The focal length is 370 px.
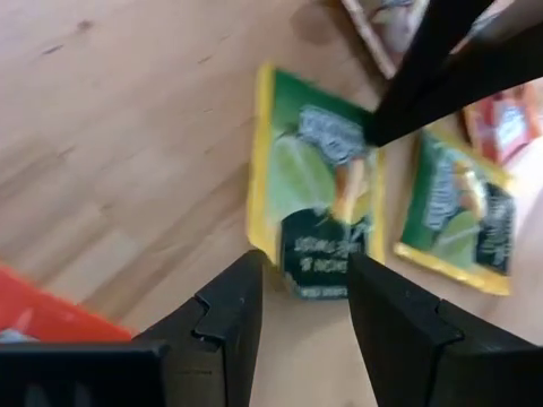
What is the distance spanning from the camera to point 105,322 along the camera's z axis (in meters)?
0.096

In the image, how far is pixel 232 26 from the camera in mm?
122

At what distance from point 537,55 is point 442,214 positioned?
0.261 feet

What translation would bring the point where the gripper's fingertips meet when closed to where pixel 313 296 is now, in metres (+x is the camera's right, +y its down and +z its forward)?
(0.003, 0.013, 0.018)

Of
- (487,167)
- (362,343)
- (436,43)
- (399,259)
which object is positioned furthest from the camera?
(487,167)

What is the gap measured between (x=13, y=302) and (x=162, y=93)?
0.221 feet

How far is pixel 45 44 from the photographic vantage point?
3.75 inches

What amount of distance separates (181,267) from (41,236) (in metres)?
0.037

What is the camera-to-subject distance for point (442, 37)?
0.114 m

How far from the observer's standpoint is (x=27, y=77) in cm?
9.3

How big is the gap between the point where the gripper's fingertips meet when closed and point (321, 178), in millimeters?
38

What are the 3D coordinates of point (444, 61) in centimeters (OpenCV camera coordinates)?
(5.6, -4.6, 11.7)

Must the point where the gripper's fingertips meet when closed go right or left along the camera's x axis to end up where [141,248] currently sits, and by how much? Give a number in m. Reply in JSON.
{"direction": "left", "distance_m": 0.049}

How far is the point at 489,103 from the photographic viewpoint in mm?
189

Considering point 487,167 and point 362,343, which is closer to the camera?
point 362,343

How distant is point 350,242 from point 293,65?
2.71 inches

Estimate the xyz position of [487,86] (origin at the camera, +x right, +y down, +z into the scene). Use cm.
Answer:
(6.7, -3.6, 11.2)

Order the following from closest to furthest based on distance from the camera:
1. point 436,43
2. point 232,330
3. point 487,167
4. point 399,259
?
point 232,330, point 436,43, point 399,259, point 487,167

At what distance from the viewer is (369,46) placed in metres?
0.149

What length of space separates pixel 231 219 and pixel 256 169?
1.9 centimetres

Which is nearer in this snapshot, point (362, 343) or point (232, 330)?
point (232, 330)

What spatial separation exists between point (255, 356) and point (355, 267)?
34mm

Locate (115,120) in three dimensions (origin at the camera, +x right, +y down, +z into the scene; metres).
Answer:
(-0.043, -0.023, 0.103)

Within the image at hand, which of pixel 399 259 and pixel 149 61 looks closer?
pixel 149 61

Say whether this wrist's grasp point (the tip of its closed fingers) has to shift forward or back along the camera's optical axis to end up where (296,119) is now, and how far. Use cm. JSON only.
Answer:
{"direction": "forward", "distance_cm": 2.1}

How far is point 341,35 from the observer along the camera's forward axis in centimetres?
14.6

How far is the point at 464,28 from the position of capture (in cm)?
11.1
